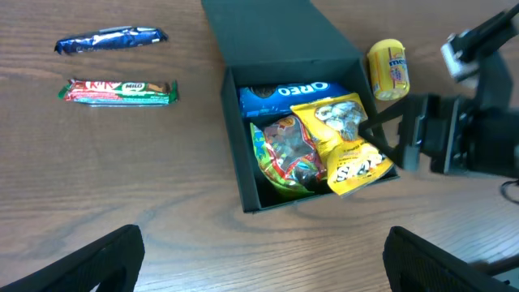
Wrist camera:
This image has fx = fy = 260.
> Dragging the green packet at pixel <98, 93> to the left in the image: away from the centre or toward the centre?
Away from the centre.
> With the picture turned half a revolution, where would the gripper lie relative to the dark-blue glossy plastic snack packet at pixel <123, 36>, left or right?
Left.
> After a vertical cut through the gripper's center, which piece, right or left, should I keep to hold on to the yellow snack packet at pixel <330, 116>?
Right.
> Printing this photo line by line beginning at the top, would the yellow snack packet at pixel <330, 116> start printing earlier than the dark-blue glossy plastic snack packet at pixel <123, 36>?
No.
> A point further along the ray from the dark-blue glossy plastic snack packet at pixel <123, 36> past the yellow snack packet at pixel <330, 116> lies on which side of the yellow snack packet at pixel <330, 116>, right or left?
Right.
